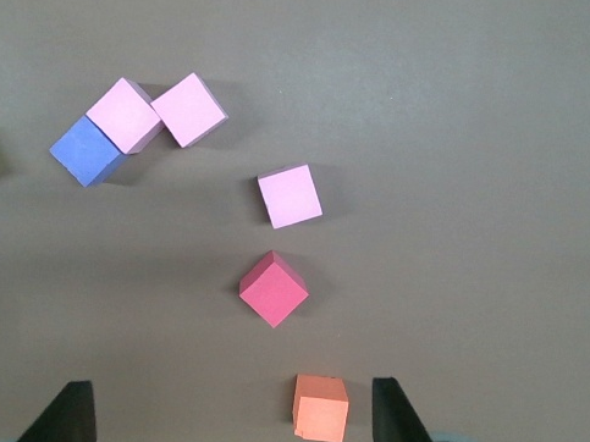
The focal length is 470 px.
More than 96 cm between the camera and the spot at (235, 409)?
No
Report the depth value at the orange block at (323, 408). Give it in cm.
Estimated at 59.8 cm.
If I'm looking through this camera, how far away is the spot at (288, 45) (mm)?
Its depth is about 565 mm.
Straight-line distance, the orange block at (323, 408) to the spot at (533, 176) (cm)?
I'd say 39.6 cm.
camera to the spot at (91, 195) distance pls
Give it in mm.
Estimated at 583 mm.
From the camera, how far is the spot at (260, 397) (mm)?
It's roughly 652 mm from the lens.
